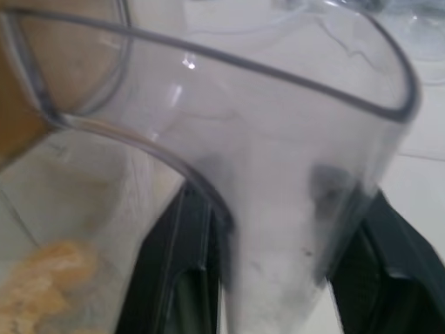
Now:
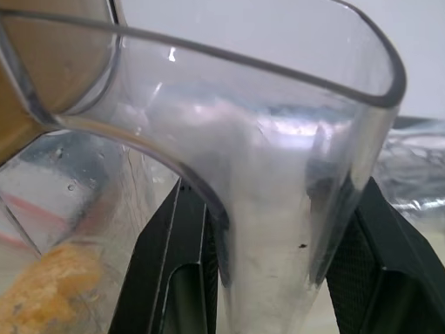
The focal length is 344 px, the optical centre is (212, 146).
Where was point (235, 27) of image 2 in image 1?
out of view
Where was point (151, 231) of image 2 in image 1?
on the gripper
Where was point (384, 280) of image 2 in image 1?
on the gripper
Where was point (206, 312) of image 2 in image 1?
on the gripper
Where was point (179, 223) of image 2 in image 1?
on the gripper
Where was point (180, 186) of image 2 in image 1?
on the gripper
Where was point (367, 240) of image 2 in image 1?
on the gripper
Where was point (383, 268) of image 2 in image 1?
on the gripper
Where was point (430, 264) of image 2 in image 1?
on the gripper
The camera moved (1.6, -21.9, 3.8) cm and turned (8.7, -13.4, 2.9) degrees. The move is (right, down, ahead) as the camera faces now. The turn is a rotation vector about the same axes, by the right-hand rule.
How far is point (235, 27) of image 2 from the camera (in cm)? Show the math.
Same point in image 1: out of view, so can't triangulate
Estimated depth ≈ 13.4 cm
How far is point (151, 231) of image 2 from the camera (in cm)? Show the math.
Same point in image 1: it moves with the camera, so can't triangulate
Estimated depth ≈ 6.6 cm
